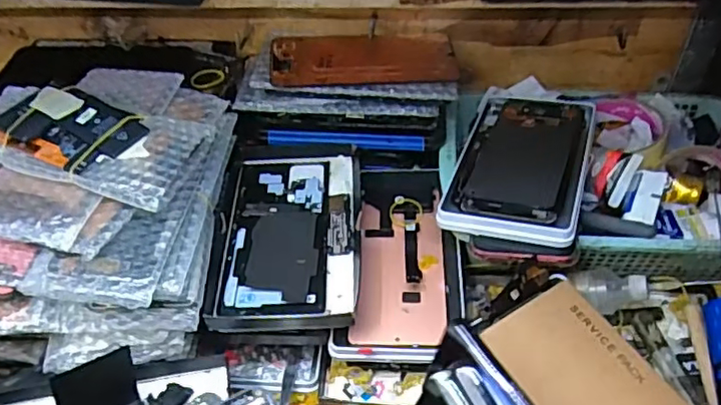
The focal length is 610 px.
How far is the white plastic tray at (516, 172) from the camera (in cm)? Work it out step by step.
Endpoints: (526, 98), (504, 241)
Real size: about 12.0 cm
Size in the image = sqrt((526 - 504)^2 + (241 - 98)^2) = 145 px
Distance from the camera = focal length * real size / size in the image = 610 * 12.0 / 145 = 50.5 cm
